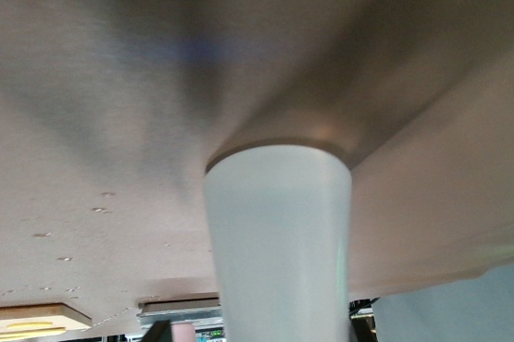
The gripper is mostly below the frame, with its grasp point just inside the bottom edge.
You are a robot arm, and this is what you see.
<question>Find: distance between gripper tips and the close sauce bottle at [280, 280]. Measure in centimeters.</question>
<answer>4.3 cm</answer>
